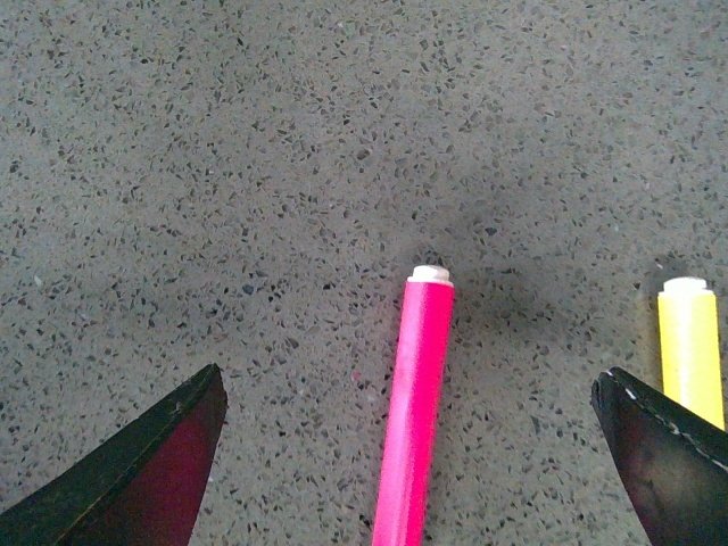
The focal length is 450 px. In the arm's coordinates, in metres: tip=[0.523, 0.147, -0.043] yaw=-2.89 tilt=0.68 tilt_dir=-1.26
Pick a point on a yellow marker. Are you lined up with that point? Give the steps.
Yellow marker: at (686, 304)
Spot straight below the gripper: (394, 371)
Error right in the image ≈ 0.090 m
Error up in the image ≈ 0.022 m
Image right, in the arm's axes = (cos(yaw), sin(yaw)) = (cos(-2.89), sin(-2.89)) = (-0.969, -0.249)
Image up, in the arm's axes = (-sin(yaw), cos(yaw)) = (0.249, -0.969)
Move = error right · image right + error up · image up = 0.090 · (-0.969, -0.249) + 0.022 · (0.249, -0.969) = (-0.082, -0.044) m
Target = tip + move = (0.523, 0.147) + (-0.082, -0.044) = (0.441, 0.103) m
Length of the move = √((-0.082)² + (-0.044)²) = 0.093 m
Lined up (within 0.02 m)? 0.093 ≥ 0.02, so no
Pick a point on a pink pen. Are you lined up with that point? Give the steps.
Pink pen: at (428, 290)
Spot straight below the gripper: (394, 371)
Error right in the image ≈ 0.010 m
Error up in the image ≈ 0.025 m
Image right, in the arm's axes = (cos(yaw), sin(yaw)) = (cos(-2.89), sin(-2.89)) = (-0.969, -0.249)
Image up, in the arm's axes = (-sin(yaw), cos(yaw)) = (0.249, -0.969)
Move = error right · image right + error up · image up = 0.010 · (-0.969, -0.249) + 0.025 · (0.249, -0.969) = (-0.003, -0.027) m
Target = tip + move = (0.523, 0.147) + (-0.003, -0.027) = (0.520, 0.120) m
Length of the move = √((-0.003)² + (-0.027)²) = 0.027 m
Lined up (within 0.02 m)? 0.027 ≥ 0.02, so no
